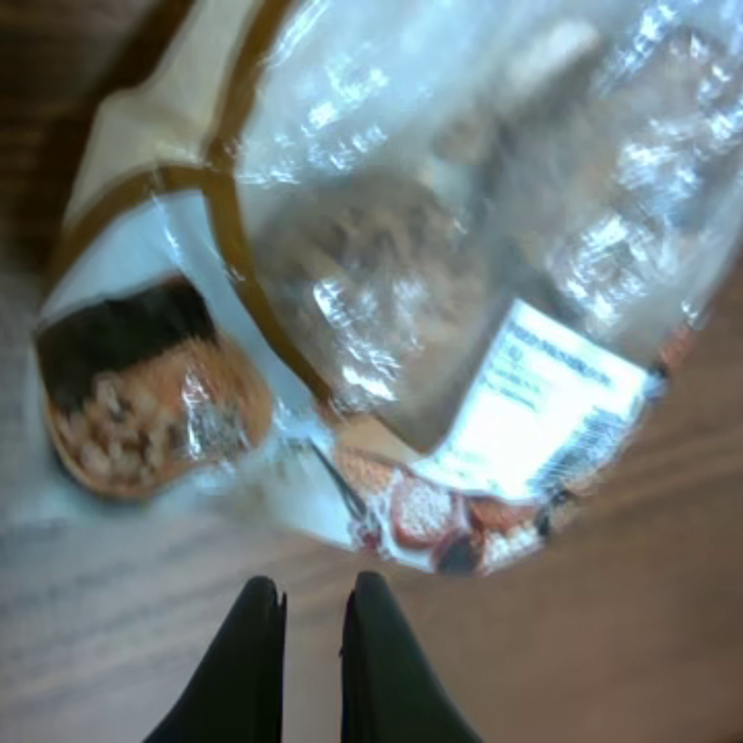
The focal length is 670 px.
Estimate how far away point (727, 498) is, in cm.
22.5
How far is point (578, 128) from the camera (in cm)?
11.9
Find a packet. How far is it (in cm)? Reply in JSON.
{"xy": [417, 192], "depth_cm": 10.8}
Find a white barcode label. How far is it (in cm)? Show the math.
Location: (556, 399)
Endpoints: (493, 495), (589, 340)
Size in pixels = sqrt((589 - 493)^2 + (495 - 340)^2) = 182 px
True size: about 3.8 cm
Depth = focal length * true size / size in pixels = 670 * 3.8 / 182 = 14.0 cm
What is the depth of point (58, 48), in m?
0.103
